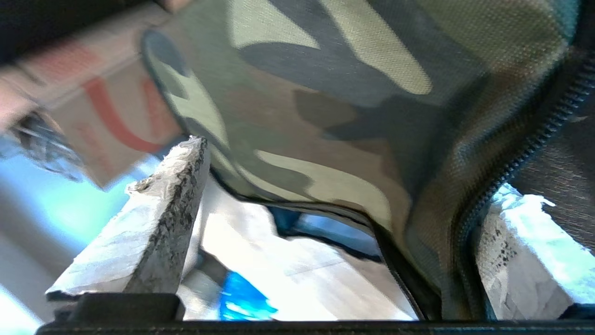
I want to know how far the surface at (x=303, y=253) is from the camera. Use cm. No need to be exact. Reply in plain English.
Answer:
Roughly 82 centimeters from the viewpoint.
How far is the surface at (x=22, y=64) to the surface at (x=50, y=81) (cm)? No need to be exact. Reply in plain English.
Answer:
Close to 3 centimeters.
Distance of the surface at (x=40, y=80) from camera < 60 centimeters? (Y/N)
Answer:
Y
Report the depth value at the surface at (x=50, y=81). Use cm. No need to be exact. Reply in plain English.
Answer:
37 centimeters, roughly.
If you measured from the camera, would the surface at (x=22, y=64) or the surface at (x=134, y=125) be closer? Reply in plain English.
Answer:
The surface at (x=22, y=64), it seems.
